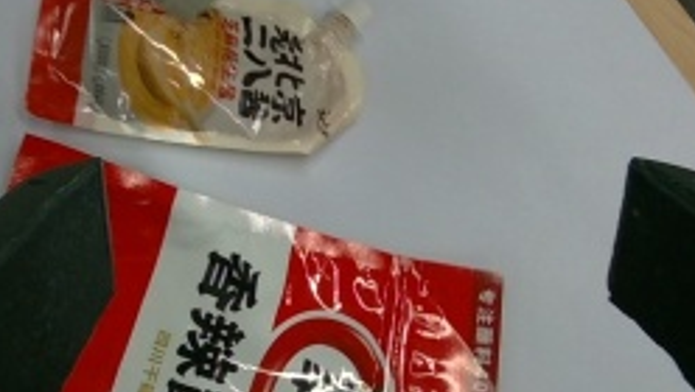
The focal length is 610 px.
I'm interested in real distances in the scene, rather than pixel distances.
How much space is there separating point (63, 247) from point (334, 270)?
22.0 cm

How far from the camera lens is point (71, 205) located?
7.0cm

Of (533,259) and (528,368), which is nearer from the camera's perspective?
(528,368)

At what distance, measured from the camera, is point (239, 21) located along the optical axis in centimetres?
30.2

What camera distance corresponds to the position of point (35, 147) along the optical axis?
0.24m

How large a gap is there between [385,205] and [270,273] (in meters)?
0.07

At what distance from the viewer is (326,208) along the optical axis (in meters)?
0.30

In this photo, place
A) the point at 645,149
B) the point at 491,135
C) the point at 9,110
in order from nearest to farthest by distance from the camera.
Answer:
the point at 9,110
the point at 491,135
the point at 645,149

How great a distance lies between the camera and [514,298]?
319mm

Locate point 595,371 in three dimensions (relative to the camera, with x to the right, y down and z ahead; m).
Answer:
(0.124, 0.087, 0.321)

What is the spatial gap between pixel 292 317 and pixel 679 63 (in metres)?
0.37

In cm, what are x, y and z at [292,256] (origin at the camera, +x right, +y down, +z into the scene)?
(-2.5, 2.7, 28.1)

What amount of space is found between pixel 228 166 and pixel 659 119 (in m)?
0.29

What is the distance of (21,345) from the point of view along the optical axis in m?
0.06

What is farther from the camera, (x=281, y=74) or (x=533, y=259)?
(x=533, y=259)

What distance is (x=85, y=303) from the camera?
0.253 ft

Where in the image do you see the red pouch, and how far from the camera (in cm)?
(278, 371), 25.8 cm

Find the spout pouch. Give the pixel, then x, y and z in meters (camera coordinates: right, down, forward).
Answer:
[194, 77], at (-0.072, -0.056, 0.278)

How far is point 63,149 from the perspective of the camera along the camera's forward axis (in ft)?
0.81
